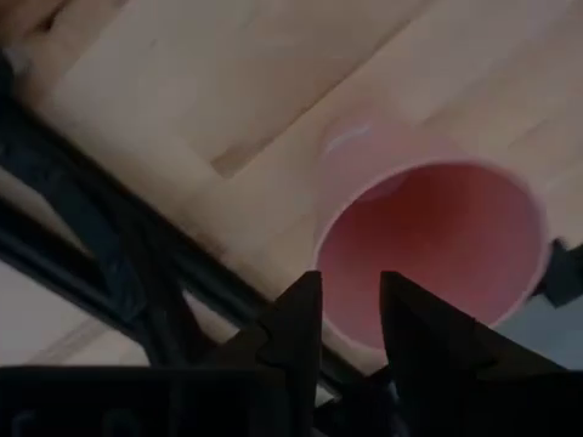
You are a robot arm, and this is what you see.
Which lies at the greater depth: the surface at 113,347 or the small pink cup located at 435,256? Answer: The surface at 113,347.
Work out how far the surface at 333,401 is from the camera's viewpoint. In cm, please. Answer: 30.8cm.
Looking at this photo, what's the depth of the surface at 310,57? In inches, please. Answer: 8.0in.
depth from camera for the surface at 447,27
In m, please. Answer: 0.199m.
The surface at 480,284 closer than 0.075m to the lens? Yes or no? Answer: No.
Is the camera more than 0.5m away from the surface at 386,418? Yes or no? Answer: No.
